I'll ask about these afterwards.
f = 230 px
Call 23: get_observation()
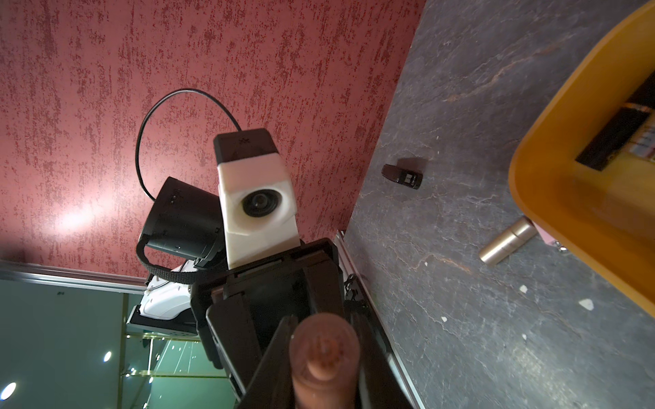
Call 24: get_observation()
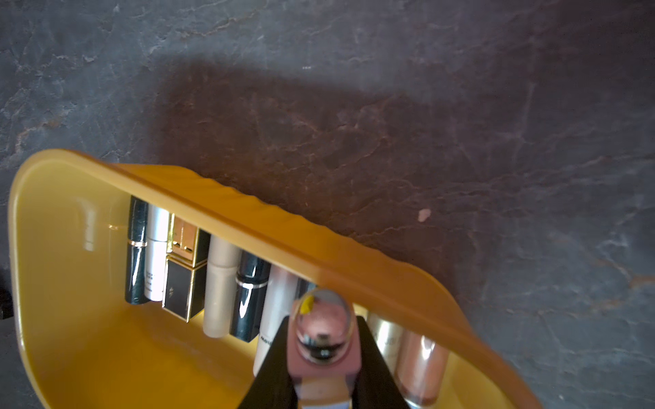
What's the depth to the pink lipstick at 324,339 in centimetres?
6.2 cm
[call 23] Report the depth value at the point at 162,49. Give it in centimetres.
54.3 cm
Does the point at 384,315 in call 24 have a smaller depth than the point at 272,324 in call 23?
yes
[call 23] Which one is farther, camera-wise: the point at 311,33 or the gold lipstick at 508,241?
the point at 311,33
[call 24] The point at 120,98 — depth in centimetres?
16.8 cm
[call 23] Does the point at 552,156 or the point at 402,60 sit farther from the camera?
the point at 402,60
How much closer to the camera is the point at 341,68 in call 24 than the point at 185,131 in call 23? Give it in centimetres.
48.7 cm
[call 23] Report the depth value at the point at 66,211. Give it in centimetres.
61.9 cm
